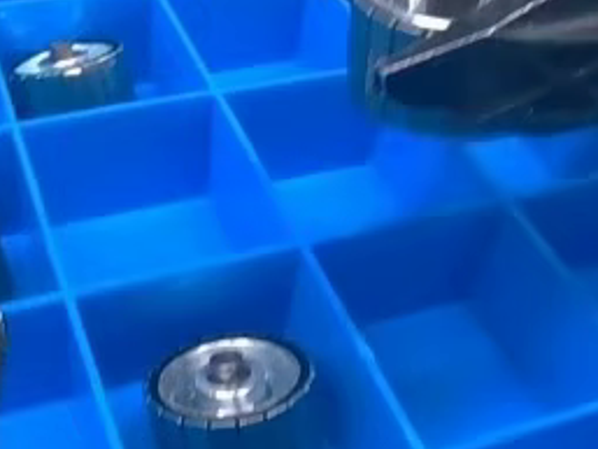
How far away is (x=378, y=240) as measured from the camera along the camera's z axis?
0.214 metres

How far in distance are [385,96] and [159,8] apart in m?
0.131

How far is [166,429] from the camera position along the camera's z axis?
0.593 ft

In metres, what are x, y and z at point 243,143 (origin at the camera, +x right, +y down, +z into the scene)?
(-0.014, -0.020, 0.227)

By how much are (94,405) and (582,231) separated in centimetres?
13.4

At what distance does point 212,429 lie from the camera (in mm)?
176

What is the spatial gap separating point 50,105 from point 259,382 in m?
0.109

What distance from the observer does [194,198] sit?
25.6 cm

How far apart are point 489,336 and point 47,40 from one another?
15.2 cm

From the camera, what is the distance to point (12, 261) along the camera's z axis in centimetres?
22.7

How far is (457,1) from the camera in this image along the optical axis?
173mm

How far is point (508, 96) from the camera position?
15.9cm

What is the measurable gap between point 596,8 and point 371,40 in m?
0.037

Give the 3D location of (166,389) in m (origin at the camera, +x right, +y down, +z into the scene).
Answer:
(-0.028, 0.034, 0.187)

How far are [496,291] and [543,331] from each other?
1.7cm

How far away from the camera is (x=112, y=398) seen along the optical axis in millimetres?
205

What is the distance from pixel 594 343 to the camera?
20.2 centimetres

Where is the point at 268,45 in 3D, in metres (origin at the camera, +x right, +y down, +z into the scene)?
(-0.011, -0.058, 0.303)
